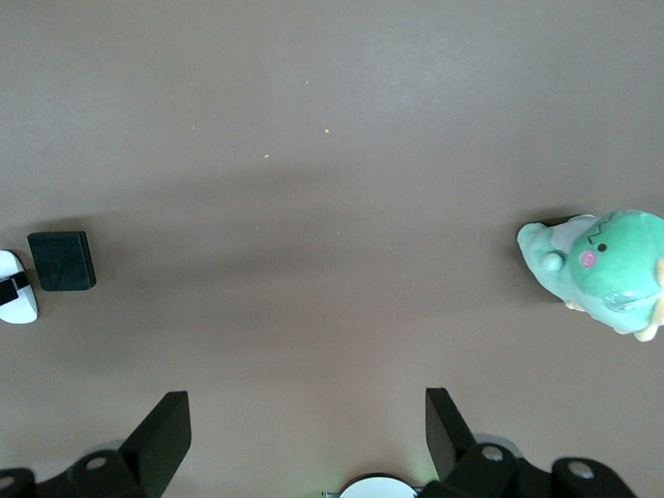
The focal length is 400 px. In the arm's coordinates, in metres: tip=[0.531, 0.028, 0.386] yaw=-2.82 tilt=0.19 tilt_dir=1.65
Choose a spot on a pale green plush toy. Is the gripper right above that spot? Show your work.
Pale green plush toy: pixel (600, 264)
Where the gripper would land: (336, 208)
Error right in the image ≈ 0.263 m
Error up in the image ≈ -0.027 m
Image right, in the arm's axes = (cos(yaw), sin(yaw)) = (cos(-2.82), sin(-2.82)) = (-0.949, -0.316)
Image up, in the arm's axes = (-sin(yaw), cos(yaw)) = (0.316, -0.949)
Move = error right × image right + error up × image up = 0.263 × (-0.949, -0.316) + (-0.027) × (0.316, -0.949) = (-0.258, -0.057) m
New position = tip + move = (0.531, 0.028) + (-0.258, -0.057) = (0.273, -0.029) m
Distance to move = √((-0.258)² + (-0.057)²) = 0.264 m
Lined up (within 0.02 m)? 0.264 ≥ 0.02, so no
